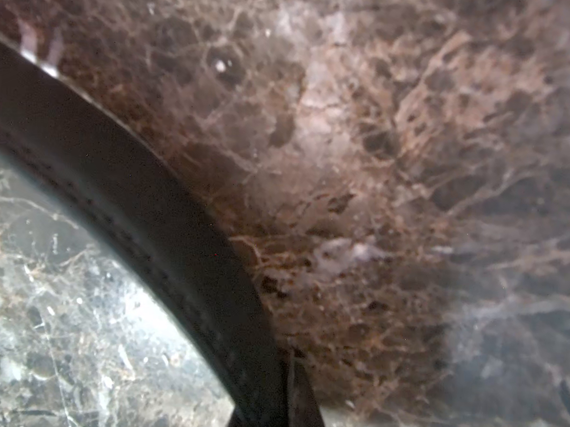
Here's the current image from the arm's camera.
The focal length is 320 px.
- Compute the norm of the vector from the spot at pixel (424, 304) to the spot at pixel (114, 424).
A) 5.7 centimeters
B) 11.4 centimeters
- B
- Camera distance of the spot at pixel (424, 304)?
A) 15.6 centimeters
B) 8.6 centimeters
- B
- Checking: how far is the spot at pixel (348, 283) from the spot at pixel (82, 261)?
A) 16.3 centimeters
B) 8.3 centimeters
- B
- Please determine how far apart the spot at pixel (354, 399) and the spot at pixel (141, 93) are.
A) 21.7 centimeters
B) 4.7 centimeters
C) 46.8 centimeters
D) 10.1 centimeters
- D
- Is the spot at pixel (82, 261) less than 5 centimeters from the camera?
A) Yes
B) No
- B
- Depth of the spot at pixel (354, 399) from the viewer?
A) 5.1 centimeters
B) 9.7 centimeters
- B
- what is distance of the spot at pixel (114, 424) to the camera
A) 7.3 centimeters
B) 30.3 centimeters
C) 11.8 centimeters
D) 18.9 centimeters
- C
